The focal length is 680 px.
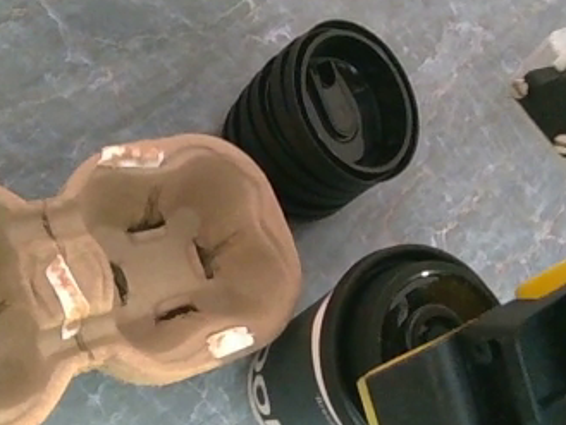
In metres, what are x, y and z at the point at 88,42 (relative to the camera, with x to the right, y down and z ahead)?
(-0.115, -0.100, 0.391)

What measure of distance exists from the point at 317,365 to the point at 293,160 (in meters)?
0.114

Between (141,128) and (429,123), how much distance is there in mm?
216

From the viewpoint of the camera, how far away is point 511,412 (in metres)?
0.168

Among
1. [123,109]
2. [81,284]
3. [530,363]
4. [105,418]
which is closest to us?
[530,363]

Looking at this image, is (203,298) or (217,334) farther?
(203,298)

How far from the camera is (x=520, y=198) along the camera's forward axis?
507mm

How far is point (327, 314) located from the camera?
0.882 feet

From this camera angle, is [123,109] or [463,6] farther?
[463,6]

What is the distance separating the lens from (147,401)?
0.334 metres

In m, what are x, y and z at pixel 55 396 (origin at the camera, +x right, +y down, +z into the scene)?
(-0.085, 0.069, 0.253)

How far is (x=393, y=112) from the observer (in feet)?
1.268

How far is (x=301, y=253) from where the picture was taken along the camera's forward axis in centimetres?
40.4

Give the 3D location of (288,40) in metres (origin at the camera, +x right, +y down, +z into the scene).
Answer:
(0.003, -0.118, 0.461)

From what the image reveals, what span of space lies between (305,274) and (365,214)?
0.064m

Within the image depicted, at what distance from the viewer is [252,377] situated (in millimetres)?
351

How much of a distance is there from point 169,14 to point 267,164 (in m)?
0.138

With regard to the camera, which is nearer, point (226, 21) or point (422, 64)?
point (226, 21)

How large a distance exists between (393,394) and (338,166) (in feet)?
0.553

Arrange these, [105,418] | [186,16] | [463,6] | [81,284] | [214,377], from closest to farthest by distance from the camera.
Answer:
1. [81,284]
2. [105,418]
3. [214,377]
4. [186,16]
5. [463,6]

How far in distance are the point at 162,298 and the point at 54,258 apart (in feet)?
0.235

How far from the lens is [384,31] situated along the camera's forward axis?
0.507 metres

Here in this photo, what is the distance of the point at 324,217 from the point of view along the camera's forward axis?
40.0 centimetres
